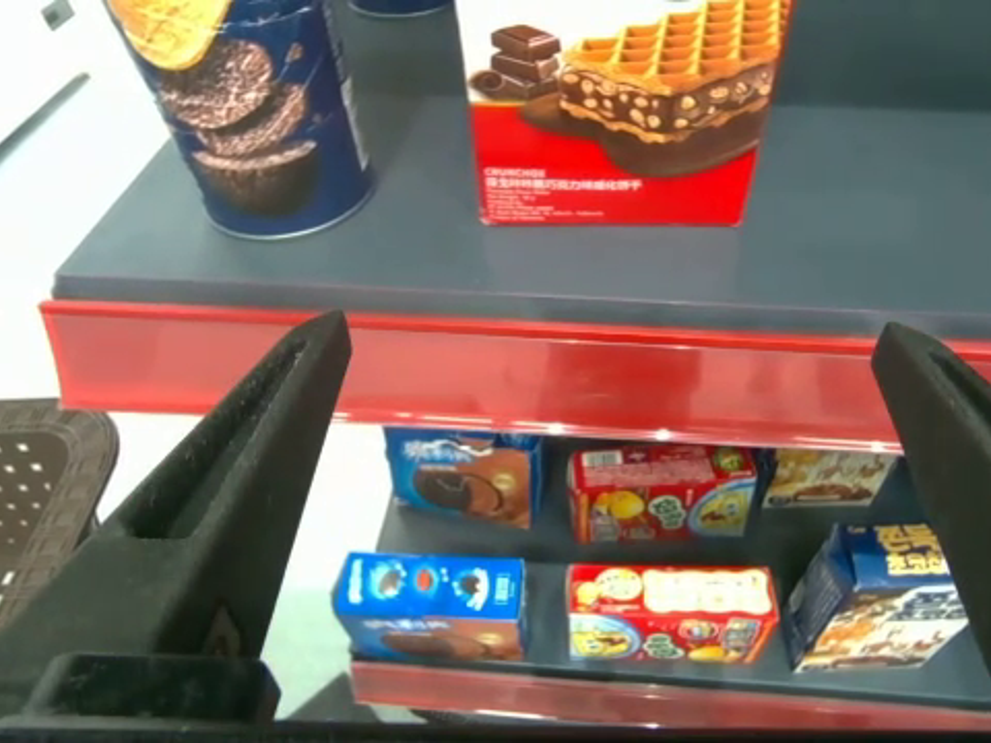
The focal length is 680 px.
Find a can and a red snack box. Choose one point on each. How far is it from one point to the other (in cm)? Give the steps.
Can: at (238, 58), depth ≈ 20.3 cm
Red snack box: at (647, 611), depth ≈ 47.6 cm
Offset in the image plane ≈ 30.7 cm
Depth offset = 47.6 - 20.3 = 27.3 cm
Straight-line distance = √(offset in the image plane² + depth offset²) = √(30.7² + 27.3²) = 41.1 cm
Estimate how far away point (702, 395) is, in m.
0.228
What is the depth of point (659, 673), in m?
0.507
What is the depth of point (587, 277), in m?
0.231
